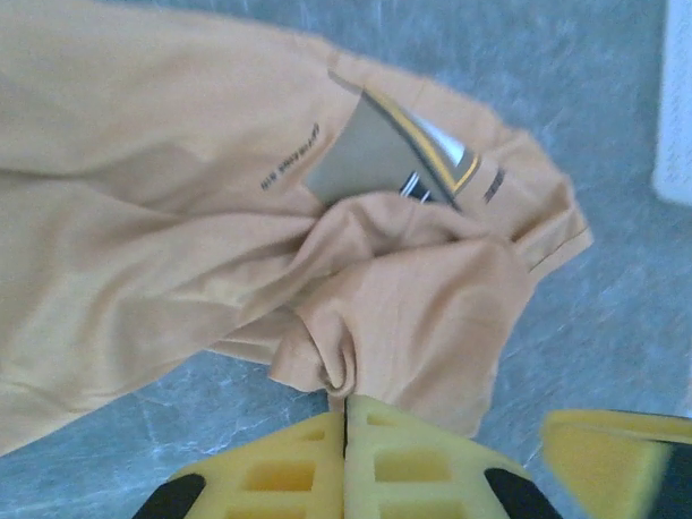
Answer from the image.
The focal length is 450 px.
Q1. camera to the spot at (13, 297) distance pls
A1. 5.4 inches.

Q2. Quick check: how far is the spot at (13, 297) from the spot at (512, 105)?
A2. The distance is about 12.1 inches.

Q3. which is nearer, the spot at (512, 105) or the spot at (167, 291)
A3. That's the spot at (167, 291).

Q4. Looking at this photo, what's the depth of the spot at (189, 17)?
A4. I'd estimate 6.9 inches.

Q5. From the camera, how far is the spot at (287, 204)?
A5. Roughly 7.5 inches from the viewpoint.

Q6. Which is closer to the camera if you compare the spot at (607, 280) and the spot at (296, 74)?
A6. Should be the spot at (296, 74).

